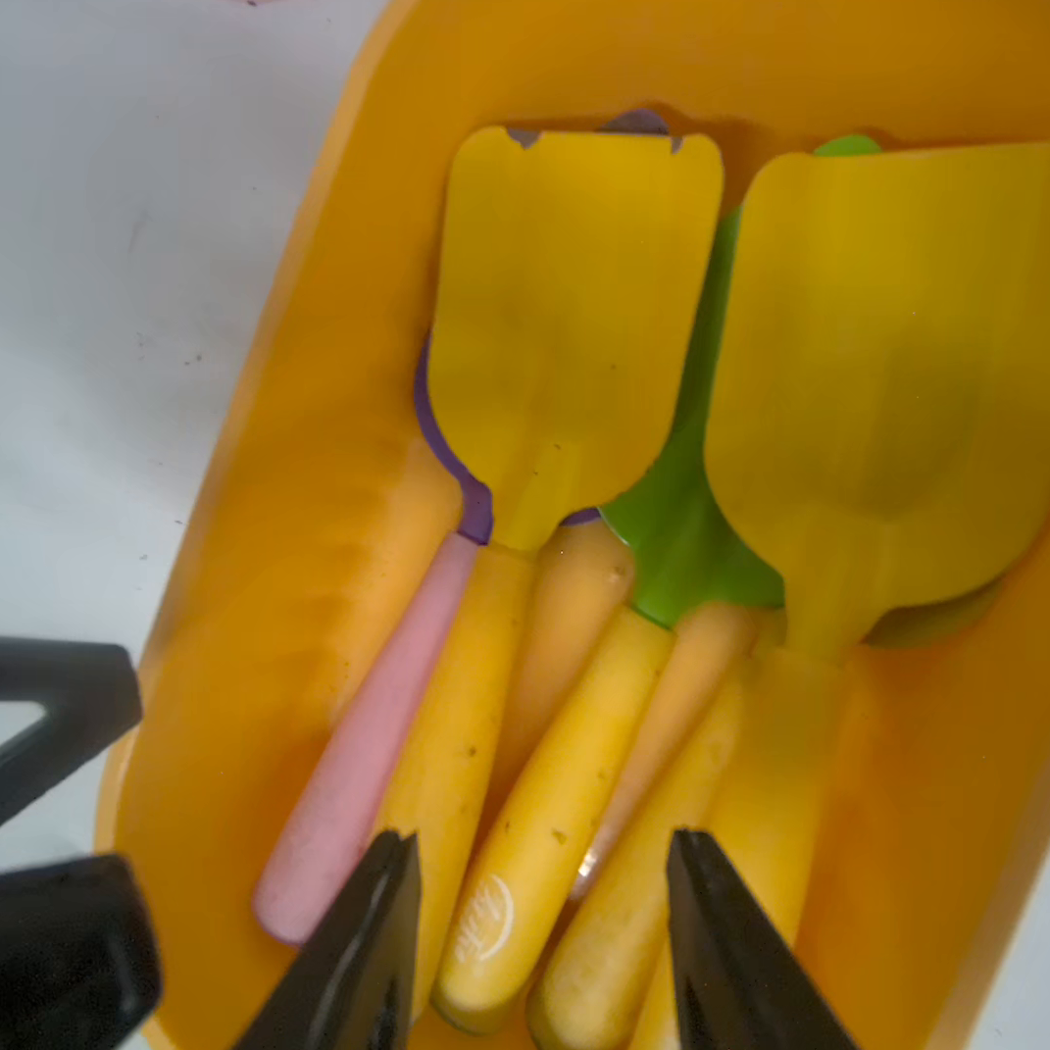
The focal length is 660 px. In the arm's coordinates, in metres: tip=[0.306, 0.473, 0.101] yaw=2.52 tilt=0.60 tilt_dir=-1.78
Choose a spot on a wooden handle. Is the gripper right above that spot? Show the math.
Wooden handle: pixel (539, 836)
Spot straight below the gripper: (602, 740)
Error right in the image ≈ -0.015 m
Error up in the image ≈ -0.020 m
Image right, in the arm's axes = (cos(yaw), sin(yaw)) = (cos(2.52), sin(2.52)) = (-0.813, 0.582)
Image up, in the arm's axes = (-sin(yaw), cos(yaw)) = (-0.582, -0.813)
Move = error right × image right + error up × image up = -0.015 × (-0.813, 0.582) + (-0.020) × (-0.582, -0.813) = (0.024, 0.008) m
Goal = tip + move = (0.306, 0.473) + (0.024, 0.008) = (0.330, 0.481) m
Distance to move = √(0.024² + 0.008²) = 0.025 m
Lined up (within 0.02 m)? 0.025 ≥ 0.02, so no
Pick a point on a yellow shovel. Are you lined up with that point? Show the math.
Yellow shovel: pixel (578, 216)
Spot straight below the gripper: (602, 740)
Error right in the image ≈ -0.004 m
Error up in the image ≈ 0.119 m
Image right, in the arm's axes = (cos(yaw), sin(yaw)) = (cos(2.52), sin(2.52)) = (-0.813, 0.582)
Image up, in the arm's axes = (-sin(yaw), cos(yaw)) = (-0.582, -0.813)
Move = error right × image right + error up × image up = -0.004 × (-0.813, 0.582) + 0.119 × (-0.582, -0.813) = (-0.066, -0.099) m
Goal = tip + move = (0.306, 0.473) + (-0.066, -0.099) = (0.240, 0.374) m
Distance to move = √((-0.066)² + (-0.099)²) = 0.119 m
Lined up (within 0.02 m)? 0.119 ≥ 0.02, so no
